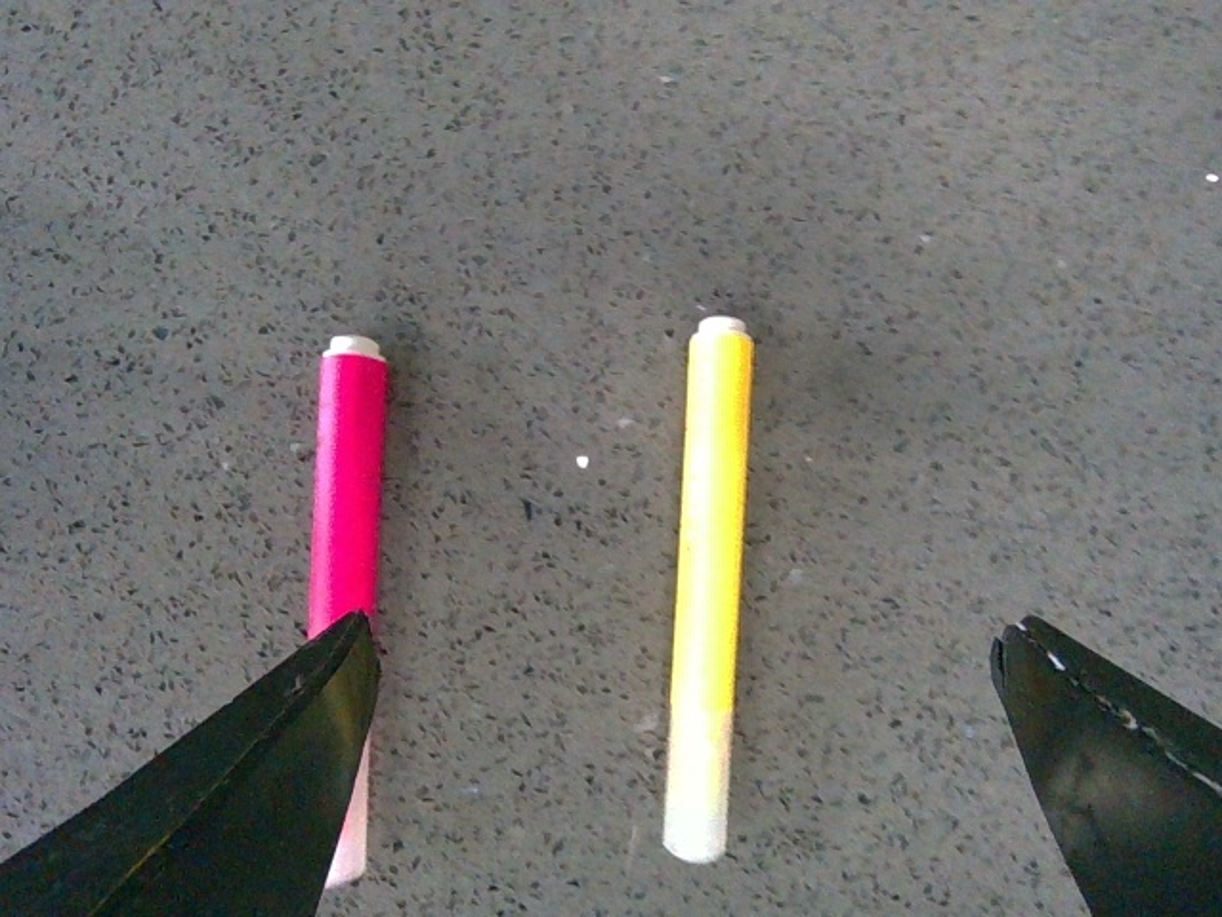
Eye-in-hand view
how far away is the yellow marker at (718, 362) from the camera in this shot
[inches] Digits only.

7.4

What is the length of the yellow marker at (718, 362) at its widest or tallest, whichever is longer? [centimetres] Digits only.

13.3

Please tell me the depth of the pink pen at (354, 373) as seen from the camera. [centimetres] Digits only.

18.7

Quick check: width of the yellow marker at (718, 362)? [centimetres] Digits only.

1.5

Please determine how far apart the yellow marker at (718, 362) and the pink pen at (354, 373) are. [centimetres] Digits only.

9.0

